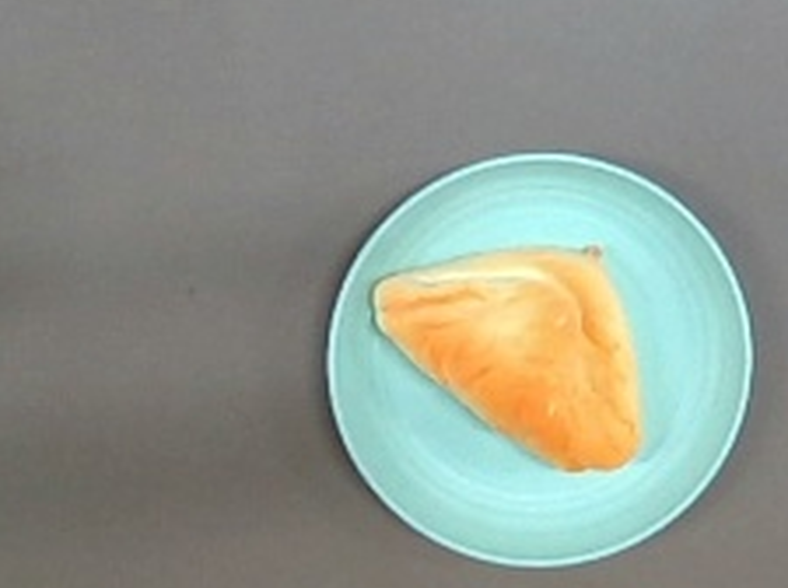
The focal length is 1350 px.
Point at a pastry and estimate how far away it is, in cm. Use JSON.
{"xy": [516, 358], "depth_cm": 61.4}
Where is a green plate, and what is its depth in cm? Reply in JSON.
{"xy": [702, 306], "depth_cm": 64.9}
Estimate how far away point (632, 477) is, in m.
0.655
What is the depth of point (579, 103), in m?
0.643
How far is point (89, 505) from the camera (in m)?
0.652
